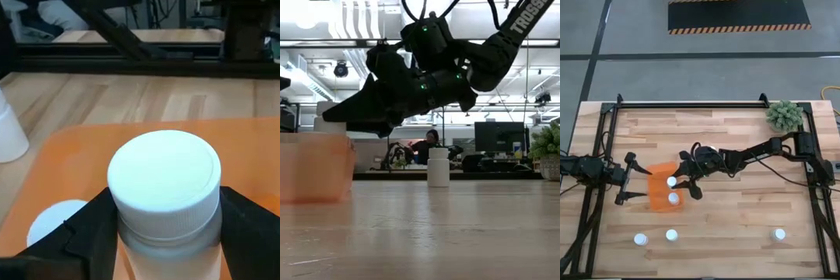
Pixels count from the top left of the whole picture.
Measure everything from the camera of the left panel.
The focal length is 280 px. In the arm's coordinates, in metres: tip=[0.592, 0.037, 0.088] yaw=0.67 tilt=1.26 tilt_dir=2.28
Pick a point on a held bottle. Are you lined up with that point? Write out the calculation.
Held bottle: pixel (166, 216)
Where the gripper would land if lowered straight down: (173, 202)
Error right in the image ≈ -0.003 m
Error up in the image ≈ -0.014 m
Image right, in the arm's axes = (cos(yaw), sin(yaw)) = (cos(0.67), sin(0.67)) = (0.784, 0.621)
Image up, in the arm's axes = (-sin(yaw), cos(yaw)) = (-0.621, 0.784)
Move = error right · image right + error up · image up = -0.003 · (0.784, 0.621) + (-0.014) · (-0.621, 0.784) = (0.006, -0.013) m
Target = tip + move = (0.592, 0.037) + (0.006, -0.013) = (0.598, 0.024) m
Length of the move = √(0.006² + (-0.013)²) = 0.014 m
Lined up (within 0.02 m)? 0.014 < 0.02, so yes
